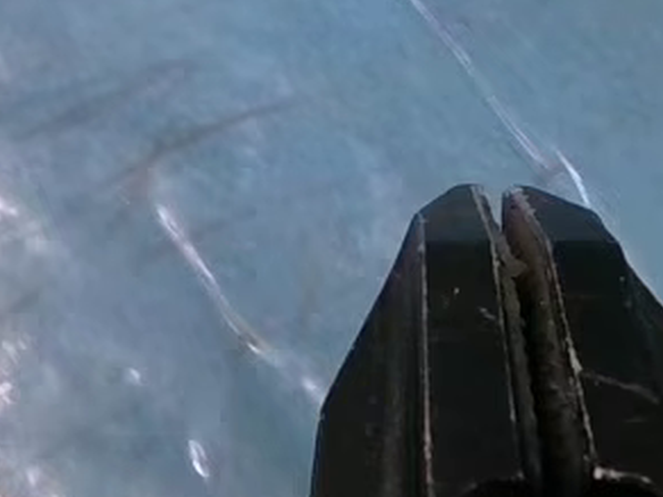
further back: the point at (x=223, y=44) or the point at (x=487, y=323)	point at (x=223, y=44)
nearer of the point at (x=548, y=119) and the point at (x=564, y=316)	point at (x=564, y=316)
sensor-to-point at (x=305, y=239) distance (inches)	7
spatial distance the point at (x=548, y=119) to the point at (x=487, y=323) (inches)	5
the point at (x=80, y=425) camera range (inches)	6
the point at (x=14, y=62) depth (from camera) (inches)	7
